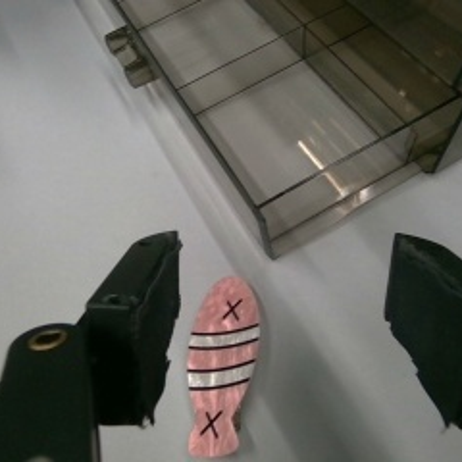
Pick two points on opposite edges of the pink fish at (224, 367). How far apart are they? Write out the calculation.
Actual size ≈ 2.0 cm
Edge pixels: (190, 366), (253, 369)
Size in pixels = √((253 − 190)² + (369 − 366)²) = 63 px
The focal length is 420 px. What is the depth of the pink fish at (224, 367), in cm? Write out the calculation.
Depth = focal length × actual size ÷ size in pixels = 420 × 2.0 ÷ 63 = 13.3 cm
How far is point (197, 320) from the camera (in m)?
0.141
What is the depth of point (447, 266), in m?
0.076
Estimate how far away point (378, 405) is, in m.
0.126
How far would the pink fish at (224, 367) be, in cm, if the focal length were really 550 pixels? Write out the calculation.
Depth = focal length × actual size ÷ size in pixels = 550 × 2.0 ÷ 63 = 17.5 cm
